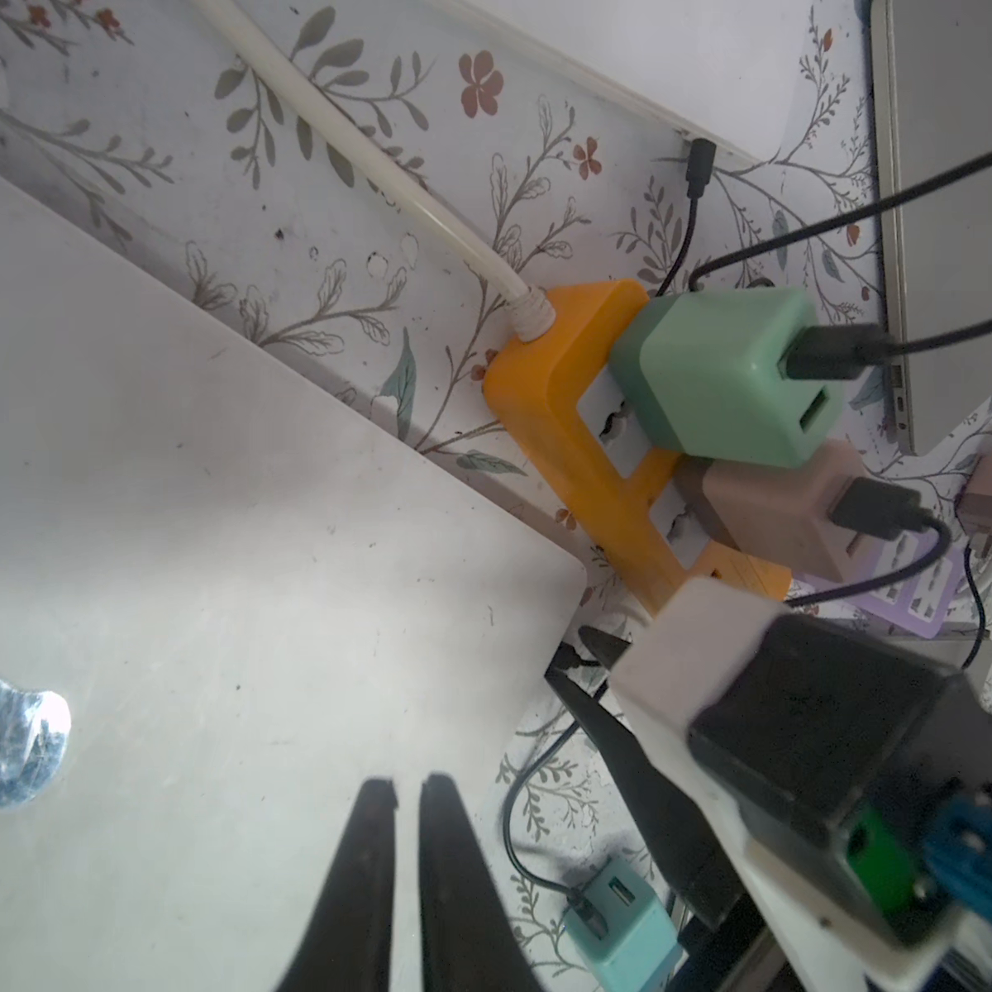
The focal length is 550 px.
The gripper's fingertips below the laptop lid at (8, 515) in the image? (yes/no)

Yes.

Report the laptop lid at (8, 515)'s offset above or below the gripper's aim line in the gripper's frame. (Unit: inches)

Up 1.2 inches.

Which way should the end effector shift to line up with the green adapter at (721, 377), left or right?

Right.

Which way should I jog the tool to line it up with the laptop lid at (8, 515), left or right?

Left.

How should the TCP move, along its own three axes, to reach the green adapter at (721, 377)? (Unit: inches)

Right 2.9 inches, up 2.0 inches, forward 2.8 inches.

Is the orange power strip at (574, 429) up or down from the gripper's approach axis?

Up.

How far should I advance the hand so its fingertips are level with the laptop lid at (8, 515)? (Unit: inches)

1.6 inches.

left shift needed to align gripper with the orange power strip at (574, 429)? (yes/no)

No.

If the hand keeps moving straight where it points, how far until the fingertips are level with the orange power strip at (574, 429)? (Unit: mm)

94 millimetres.

